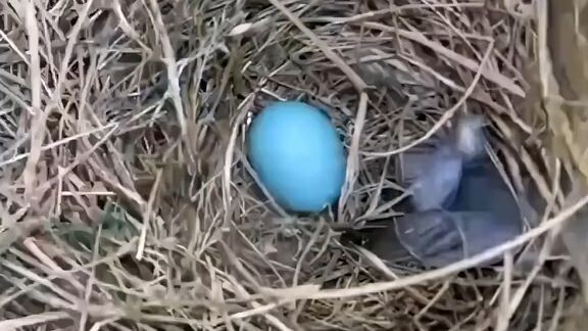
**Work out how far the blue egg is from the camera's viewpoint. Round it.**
27 centimeters

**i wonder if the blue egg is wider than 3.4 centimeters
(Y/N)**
N

